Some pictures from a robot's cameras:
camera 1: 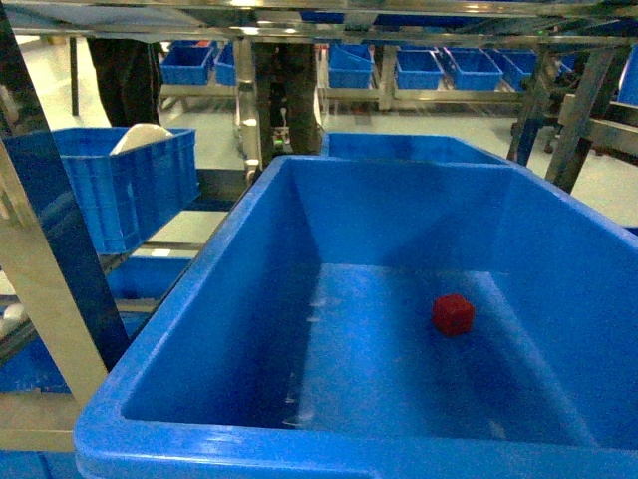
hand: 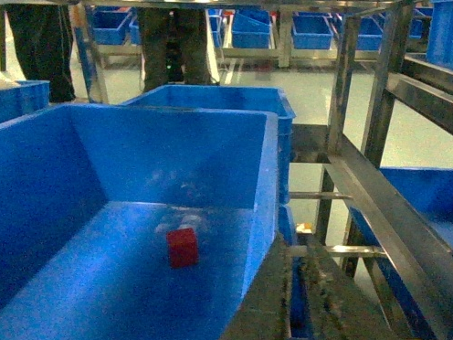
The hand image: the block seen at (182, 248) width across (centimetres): 3.7
